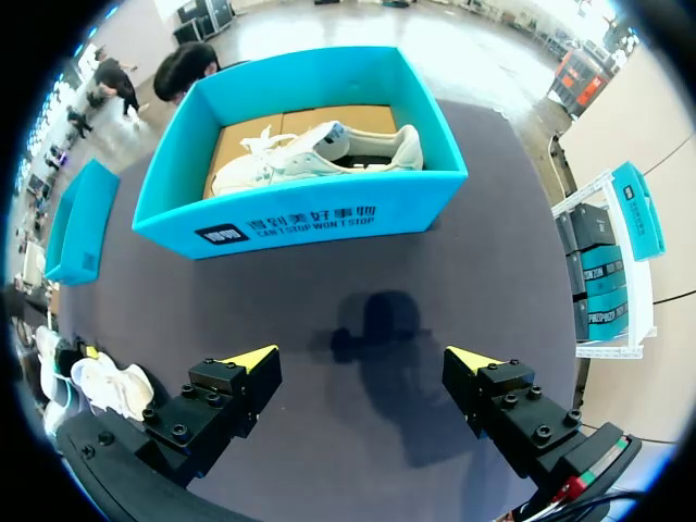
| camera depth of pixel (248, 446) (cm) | 24 |
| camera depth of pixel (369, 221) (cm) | 26 |
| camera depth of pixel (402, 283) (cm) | 30 |
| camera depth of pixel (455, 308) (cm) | 30 |
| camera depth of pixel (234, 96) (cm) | 28 |
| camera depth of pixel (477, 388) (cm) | 7 |
